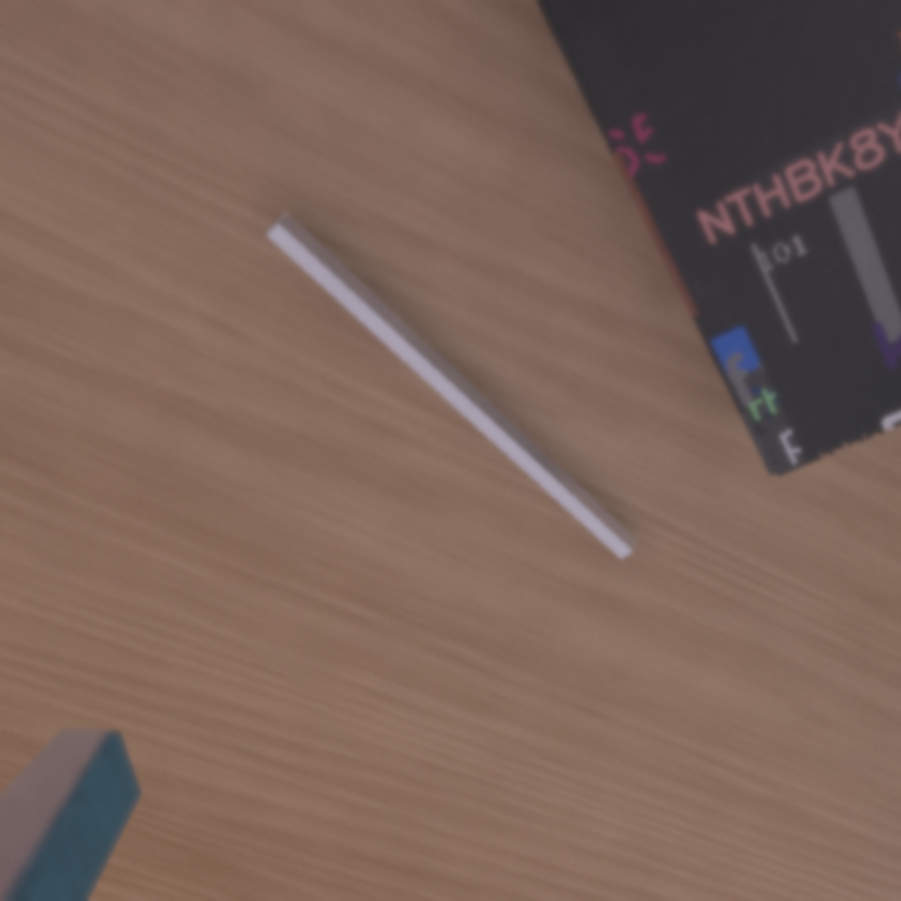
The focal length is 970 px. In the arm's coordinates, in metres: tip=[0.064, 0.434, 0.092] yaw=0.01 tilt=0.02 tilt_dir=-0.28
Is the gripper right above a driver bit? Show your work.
Driver bit: at (447, 381)
Spot straight below the gripper: (586, 395)
Gap right in the image ≈ -0.021 m
Gap up in the image ≈ 0.004 m
Image right, in the arm's axes = (cos(yaw), sin(yaw)) = (cos(0.01), sin(0.01)) = (1.000, 0.010)
Image up, in the arm's axes = (-sin(yaw), cos(yaw)) = (-0.010, 1.000)
Move = gap right * image right + gap up * image up = -0.021 * (1.000, 0.010) + 0.004 * (-0.010, 1.000) = (-0.021, 0.004) m
Goal = tip + move = (0.064, 0.434) + (-0.021, 0.004) = (0.043, 0.438) m
Length of the move = sqrt((-0.021)^2 + 0.004^2) = 0.021 m
Lined up (within 0.02 m)? 0.021 >= 0.02, so no
